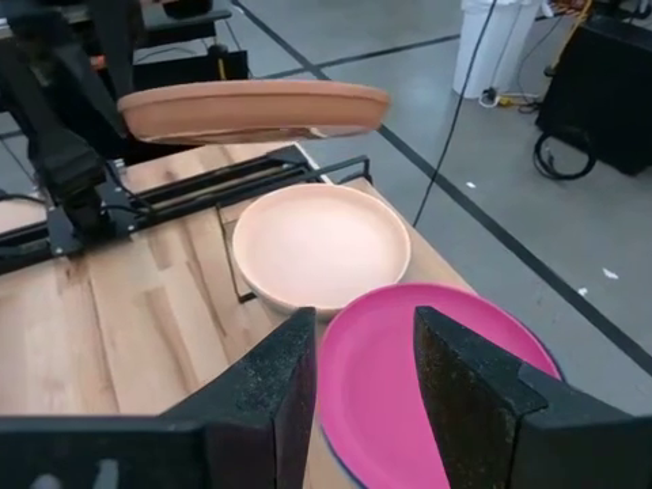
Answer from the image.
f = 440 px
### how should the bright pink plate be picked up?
grip it gently by the rim and keep it level as you lift.

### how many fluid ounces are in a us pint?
16 fluid ounces

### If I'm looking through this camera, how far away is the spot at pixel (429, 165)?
Around 2.30 metres.

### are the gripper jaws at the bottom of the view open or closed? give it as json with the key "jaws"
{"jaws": "open"}

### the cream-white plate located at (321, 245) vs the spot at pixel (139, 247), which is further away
The spot at pixel (139, 247).

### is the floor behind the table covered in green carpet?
no, it's a smooth grey floor

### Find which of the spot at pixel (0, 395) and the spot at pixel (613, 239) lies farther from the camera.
The spot at pixel (613, 239).

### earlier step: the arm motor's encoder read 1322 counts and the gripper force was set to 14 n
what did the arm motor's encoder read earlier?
it read 1322 counts.

